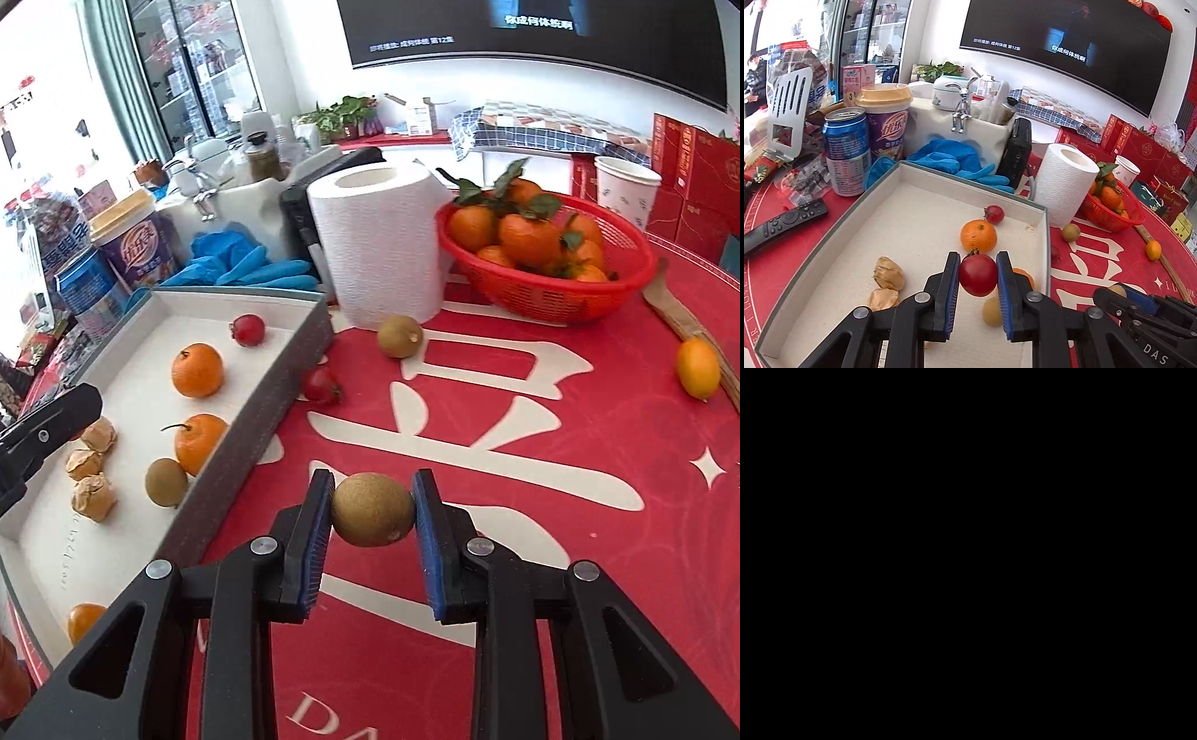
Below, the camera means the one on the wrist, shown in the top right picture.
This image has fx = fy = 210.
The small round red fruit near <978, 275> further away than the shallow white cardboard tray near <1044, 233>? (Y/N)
N
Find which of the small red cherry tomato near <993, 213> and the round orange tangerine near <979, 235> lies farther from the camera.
the small red cherry tomato
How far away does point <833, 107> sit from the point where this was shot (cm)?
28.4 centimetres
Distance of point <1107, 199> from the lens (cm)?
27.1 centimetres
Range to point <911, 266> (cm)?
18.2 centimetres
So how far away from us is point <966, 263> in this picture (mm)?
104 millimetres
